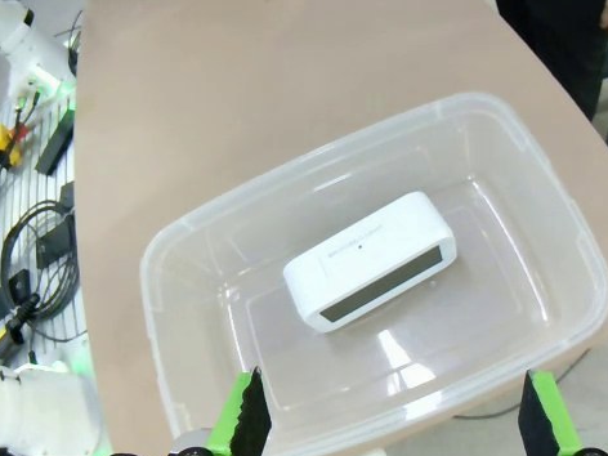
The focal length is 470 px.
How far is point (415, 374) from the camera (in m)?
0.387
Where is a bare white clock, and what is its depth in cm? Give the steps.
Position in the image: (369, 260)
Edge pixels: (295, 305), (443, 220)
Size in the image = sqrt((443 - 295)**2 + (305 - 220)**2) = 171 px
Real size ~ 13.1 cm
Distance = focal length * real size / size in the image = 470 * 13.1 / 171 = 36.0 cm
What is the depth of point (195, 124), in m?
0.541
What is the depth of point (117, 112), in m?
0.591
